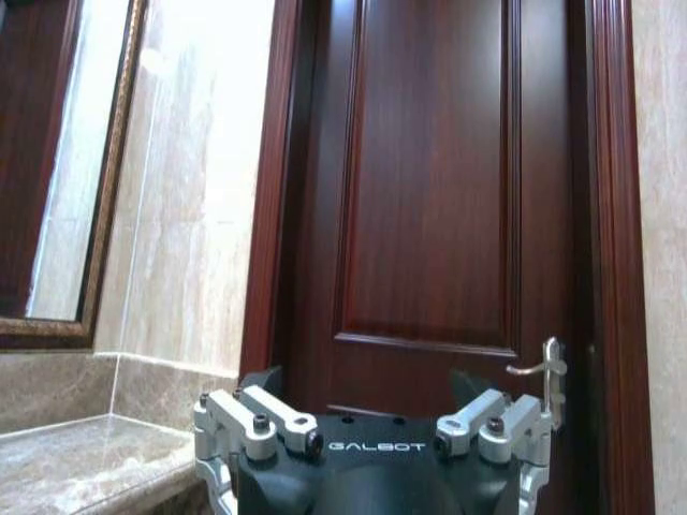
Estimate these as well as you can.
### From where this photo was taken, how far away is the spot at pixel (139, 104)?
101.1 centimeters.

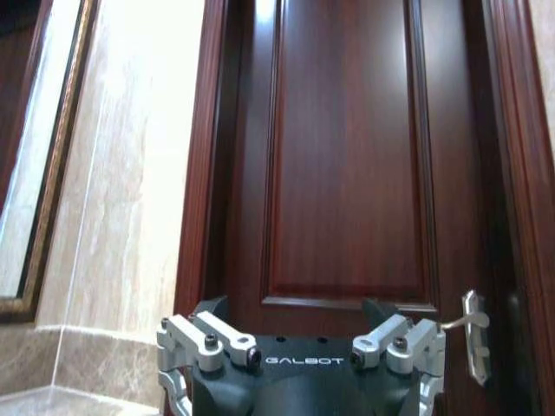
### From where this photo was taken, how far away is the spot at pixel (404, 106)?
78.0 centimeters.

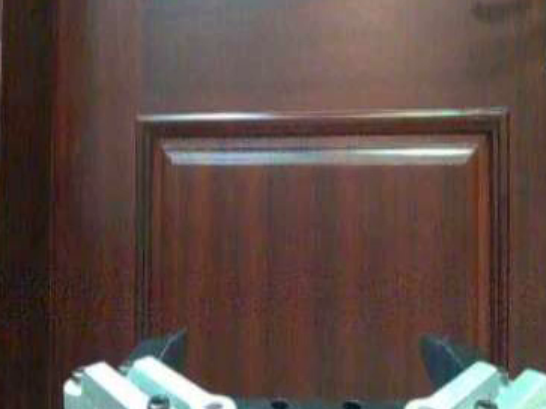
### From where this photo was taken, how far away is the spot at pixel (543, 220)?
55.2 centimeters.

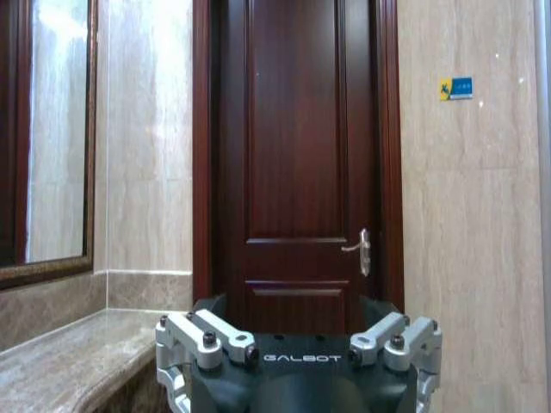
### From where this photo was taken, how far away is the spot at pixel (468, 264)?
106.2 centimeters.

